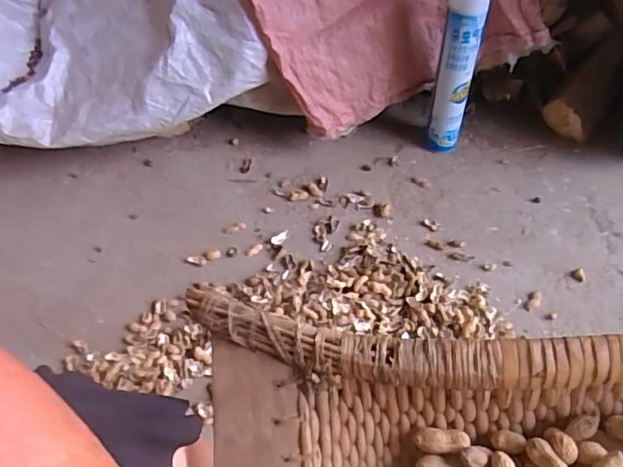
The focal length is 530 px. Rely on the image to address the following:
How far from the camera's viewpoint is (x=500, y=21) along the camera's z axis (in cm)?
98.1

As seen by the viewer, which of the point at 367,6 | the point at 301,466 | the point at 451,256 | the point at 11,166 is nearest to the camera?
the point at 301,466

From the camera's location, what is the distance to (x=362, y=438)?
0.350 meters

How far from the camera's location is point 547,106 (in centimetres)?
106.8

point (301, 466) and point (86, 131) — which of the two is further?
point (86, 131)

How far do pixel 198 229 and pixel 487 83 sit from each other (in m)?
0.703

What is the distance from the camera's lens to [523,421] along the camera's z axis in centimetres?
33.6

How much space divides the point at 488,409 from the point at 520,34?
0.847 meters

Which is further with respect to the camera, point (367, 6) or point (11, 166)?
point (11, 166)

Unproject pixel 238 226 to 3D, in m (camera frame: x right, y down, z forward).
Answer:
(-0.129, -0.011, 0.977)

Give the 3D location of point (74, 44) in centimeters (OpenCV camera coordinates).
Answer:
(-43.4, -34.7, 105.4)

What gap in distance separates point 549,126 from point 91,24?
2.981 feet

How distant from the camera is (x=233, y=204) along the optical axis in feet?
3.372

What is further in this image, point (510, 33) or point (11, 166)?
point (11, 166)

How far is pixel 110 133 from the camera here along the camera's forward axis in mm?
995

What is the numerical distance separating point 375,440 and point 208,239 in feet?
2.192

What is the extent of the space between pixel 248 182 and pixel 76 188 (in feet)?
1.069

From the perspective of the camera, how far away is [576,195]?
3.231 ft

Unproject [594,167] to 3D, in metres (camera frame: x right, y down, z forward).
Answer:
(0.565, -0.131, 1.023)

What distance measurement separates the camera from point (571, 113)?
1.050 metres

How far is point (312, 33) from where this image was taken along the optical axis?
1.001m

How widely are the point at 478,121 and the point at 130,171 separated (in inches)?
28.89

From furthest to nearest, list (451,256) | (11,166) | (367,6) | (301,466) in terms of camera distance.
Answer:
(11,166)
(367,6)
(451,256)
(301,466)
